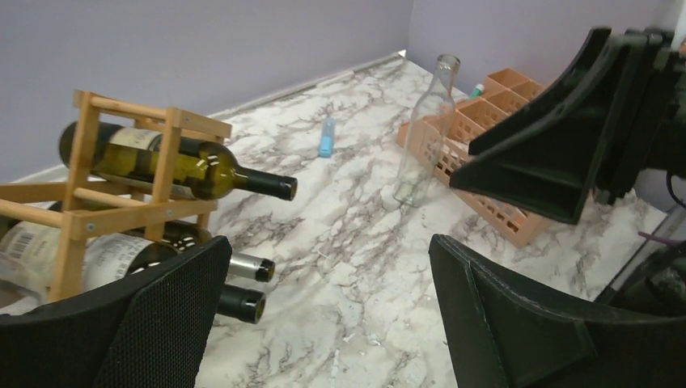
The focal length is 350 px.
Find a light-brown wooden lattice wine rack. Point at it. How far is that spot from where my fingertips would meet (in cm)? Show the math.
Where the fingertips would meet: pixel (329, 242), depth ≈ 14.9 cm
Light-brown wooden lattice wine rack: pixel (84, 224), depth ≈ 27.8 cm
Ahead = object depth - fingertip depth = 27.8 - 14.9 = 12.9 cm
Right of the fingertips ≈ -20.3 cm
Down from the fingertips ≈ 0.2 cm
Distance = sqrt(ahead^2 + right^2 + down^2) = sqrt(12.9^2 + (-20.3)^2 + 0.2^2) = 24.1 cm
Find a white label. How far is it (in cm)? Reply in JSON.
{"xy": [134, 137], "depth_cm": 42.0}
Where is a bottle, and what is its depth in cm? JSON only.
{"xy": [432, 116], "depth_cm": 49.8}
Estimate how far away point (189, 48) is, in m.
0.65
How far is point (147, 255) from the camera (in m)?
0.32
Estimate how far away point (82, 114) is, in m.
0.39
